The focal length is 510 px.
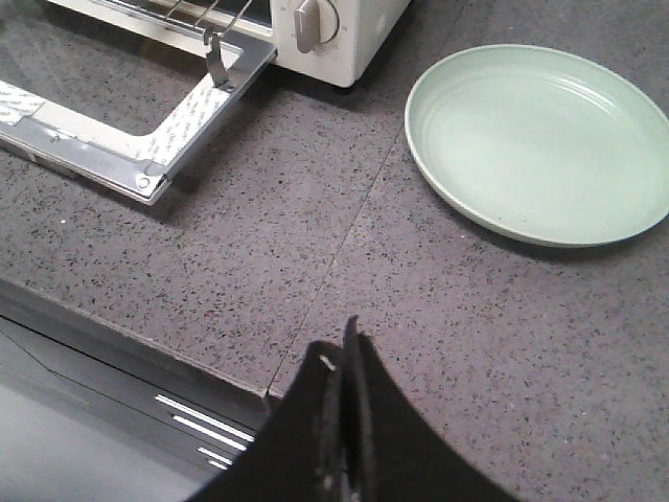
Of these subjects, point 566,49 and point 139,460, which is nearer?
point 566,49

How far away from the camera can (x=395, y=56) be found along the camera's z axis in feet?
1.494

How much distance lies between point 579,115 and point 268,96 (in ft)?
0.816

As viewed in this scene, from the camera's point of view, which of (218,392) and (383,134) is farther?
(383,134)

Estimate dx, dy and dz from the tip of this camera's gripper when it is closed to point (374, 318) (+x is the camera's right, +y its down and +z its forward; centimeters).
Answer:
(2.4, 1.7, 19.8)

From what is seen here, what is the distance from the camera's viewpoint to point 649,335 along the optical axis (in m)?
0.315

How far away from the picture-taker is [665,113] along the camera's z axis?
42.8cm

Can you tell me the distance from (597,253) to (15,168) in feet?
1.334

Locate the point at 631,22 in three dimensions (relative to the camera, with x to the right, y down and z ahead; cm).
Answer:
(28.9, -20.8, 49.9)

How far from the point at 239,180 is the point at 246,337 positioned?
0.397 ft

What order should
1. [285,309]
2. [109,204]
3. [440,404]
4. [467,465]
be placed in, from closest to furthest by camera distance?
[467,465]
[440,404]
[285,309]
[109,204]

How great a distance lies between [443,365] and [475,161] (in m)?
0.160

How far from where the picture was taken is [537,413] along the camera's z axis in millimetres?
286

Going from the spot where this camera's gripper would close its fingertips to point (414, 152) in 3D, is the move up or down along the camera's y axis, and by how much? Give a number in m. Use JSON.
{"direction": "up", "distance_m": 0.091}

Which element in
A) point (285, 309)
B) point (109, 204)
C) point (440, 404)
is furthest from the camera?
point (109, 204)

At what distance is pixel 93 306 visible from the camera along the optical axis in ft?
1.019

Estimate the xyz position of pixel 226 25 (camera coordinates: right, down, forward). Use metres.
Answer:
(-0.082, -0.166, 0.403)

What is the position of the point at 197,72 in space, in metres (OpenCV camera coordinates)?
(-0.112, -0.139, 0.432)

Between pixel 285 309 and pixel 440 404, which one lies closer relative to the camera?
pixel 440 404

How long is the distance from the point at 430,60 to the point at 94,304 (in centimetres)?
33.4

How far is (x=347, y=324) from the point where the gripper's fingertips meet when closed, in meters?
0.189

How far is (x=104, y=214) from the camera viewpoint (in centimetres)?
34.8

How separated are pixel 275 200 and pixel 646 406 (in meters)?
0.257

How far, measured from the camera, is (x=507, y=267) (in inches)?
13.31

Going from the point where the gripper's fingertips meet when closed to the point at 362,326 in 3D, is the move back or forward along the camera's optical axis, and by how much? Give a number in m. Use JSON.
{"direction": "forward", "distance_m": 0.194}

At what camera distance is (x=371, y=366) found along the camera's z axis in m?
0.098

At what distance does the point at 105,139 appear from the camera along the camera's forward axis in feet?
1.120
